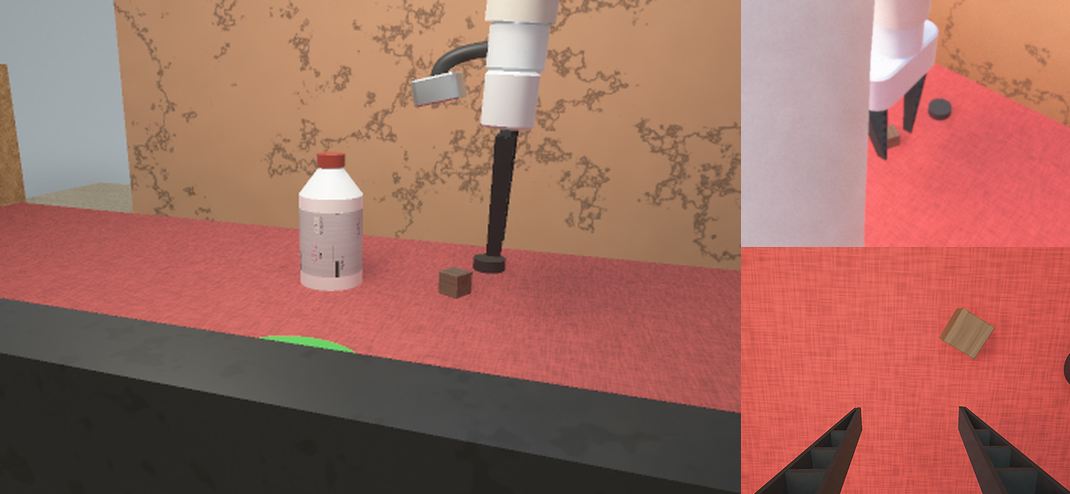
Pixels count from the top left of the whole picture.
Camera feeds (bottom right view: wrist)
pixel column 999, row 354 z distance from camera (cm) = 19.7
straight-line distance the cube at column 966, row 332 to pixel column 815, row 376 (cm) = 11.8
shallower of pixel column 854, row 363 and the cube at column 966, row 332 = cube at column 966, row 332
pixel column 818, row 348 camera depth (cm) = 19.6
